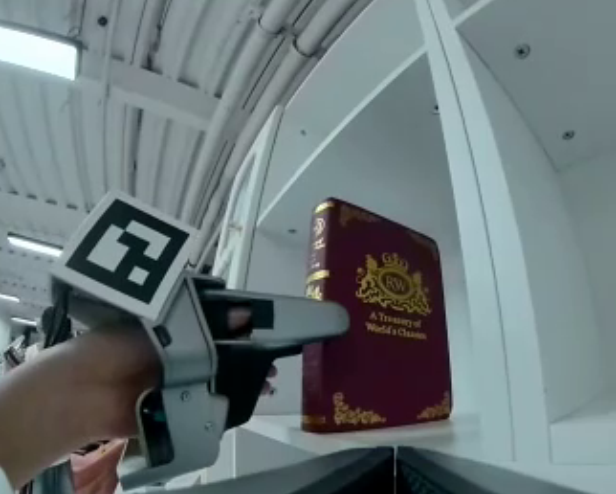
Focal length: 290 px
Figure out whether the spot at pixel x=540, y=393 or the spot at pixel x=211, y=113 is nearer the camera.
Options: the spot at pixel x=211, y=113 | the spot at pixel x=540, y=393
=> the spot at pixel x=540, y=393
From the camera, how far is the spot at pixel x=142, y=349?
Options: 0.096 metres | 0.062 metres | 0.147 metres
=> 0.147 metres
How much farther away does the spot at pixel x=163, y=207 sit than the spot at pixel x=515, y=288?
Options: 4.298 metres | 6.390 metres | 1.944 metres | 2.891 metres
=> 2.891 metres
For this image, determine the depth of the spot at pixel x=203, y=115.
Options: 2.988 metres | 1.790 metres | 4.988 metres
=> 1.790 metres
depth from camera for the spot at pixel x=406, y=127
Options: 0.306 metres | 0.564 metres
=> 0.306 metres
Could you work out the distance between the spot at pixel x=163, y=207 and the spot at pixel x=211, y=113?
Options: 1.491 metres | 0.706 metres | 3.149 metres | 6.653 metres
=> 1.491 metres
